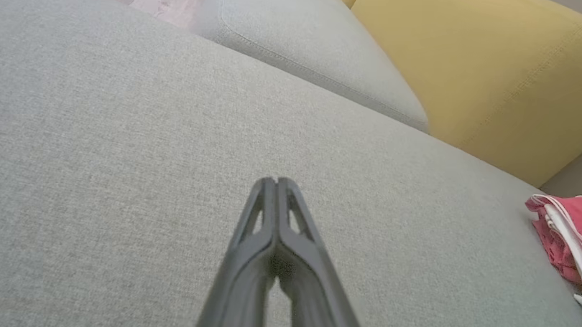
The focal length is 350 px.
(1) how far is it the point at (82, 126) to the point at (447, 135)
A. 214.5 cm
B. 77.0 cm
C. 358.1 cm
D. 128.5 cm
Solution: B
(2) does the point at (82, 126) exceed 60 cm in distance from the camera
A. Yes
B. No
Solution: B
(3) How far away from the viewer does the point at (477, 186) sit?
A. 92.6 cm
B. 48.5 cm
C. 337.4 cm
D. 176.7 cm
Solution: B
(4) Estimate how far the point at (192, 270) lies from the point at (181, 313) in the physical scene.
A. 2.4 cm
B. 3.8 cm
Solution: A
(5) the depth at the point at (447, 135)?
A. 81.5 cm
B. 38.1 cm
C. 55.7 cm
Solution: A
